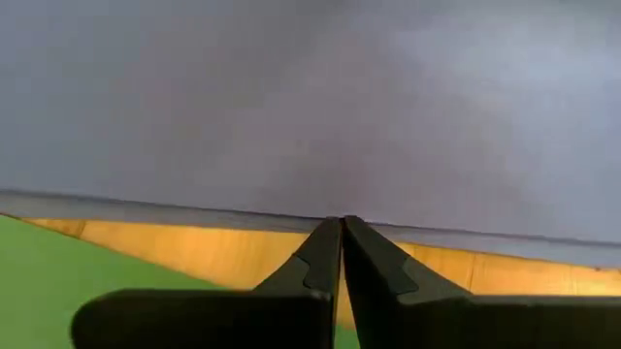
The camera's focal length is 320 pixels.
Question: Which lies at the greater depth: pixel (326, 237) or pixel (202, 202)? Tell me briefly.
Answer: Of pixel (326, 237) and pixel (202, 202), the one sitting further away is pixel (202, 202).

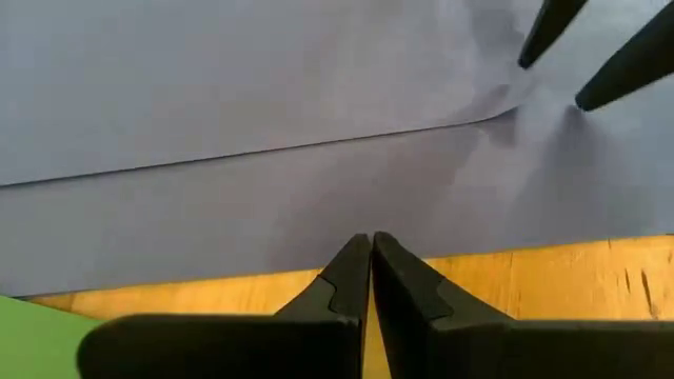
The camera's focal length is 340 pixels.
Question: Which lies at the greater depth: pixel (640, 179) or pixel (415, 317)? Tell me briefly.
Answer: Of pixel (640, 179) and pixel (415, 317), the one sitting further away is pixel (640, 179).

